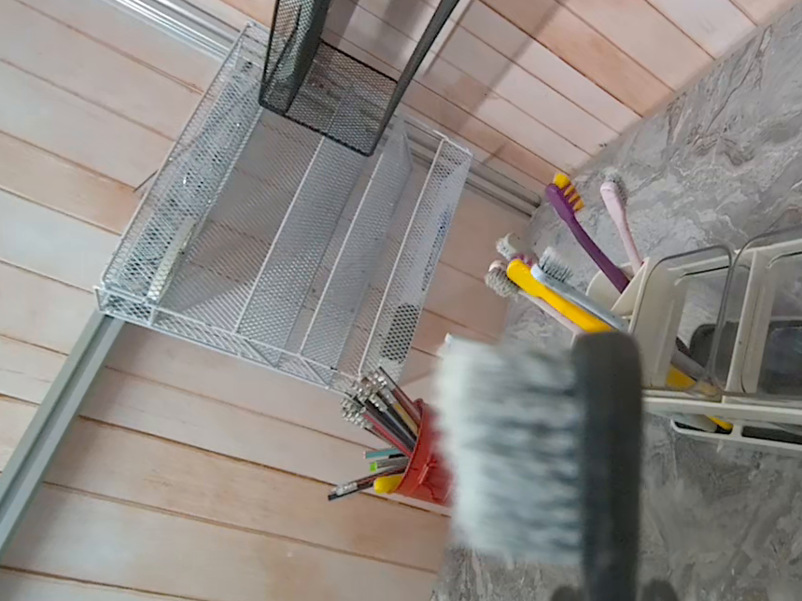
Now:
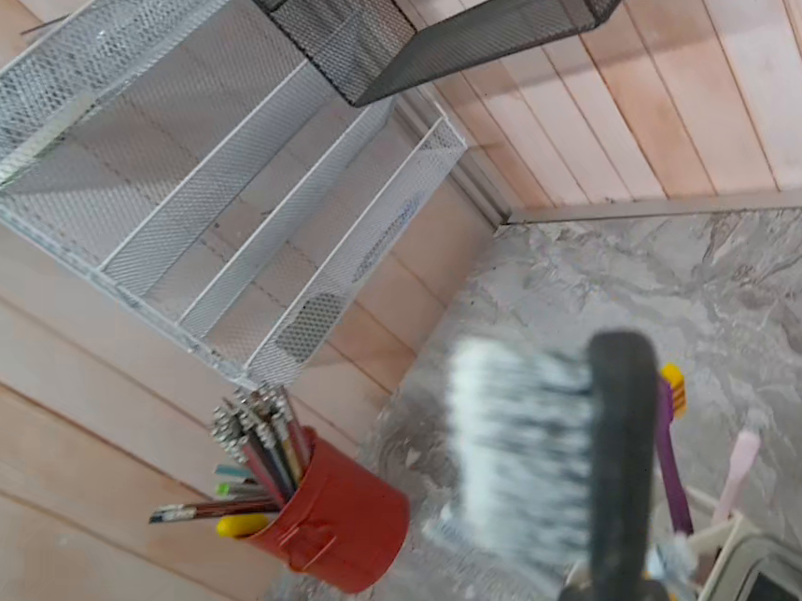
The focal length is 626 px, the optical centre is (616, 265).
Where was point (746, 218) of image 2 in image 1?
[690, 93]
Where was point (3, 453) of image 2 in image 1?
[228, 498]
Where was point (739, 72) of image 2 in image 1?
out of view
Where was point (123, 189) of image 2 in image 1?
[239, 285]
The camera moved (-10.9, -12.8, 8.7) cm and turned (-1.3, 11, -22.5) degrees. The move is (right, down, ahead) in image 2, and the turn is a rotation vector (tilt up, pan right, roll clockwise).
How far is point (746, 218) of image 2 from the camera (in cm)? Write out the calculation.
In image 1: (690, 93)
Lens distortion: small, but non-square pixels can throw off triangulation
Depth ≈ 60.5 cm
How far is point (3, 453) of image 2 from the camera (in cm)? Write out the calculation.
In image 1: (228, 498)
Lens distortion: small, but non-square pixels can throw off triangulation
Depth ≈ 52.7 cm
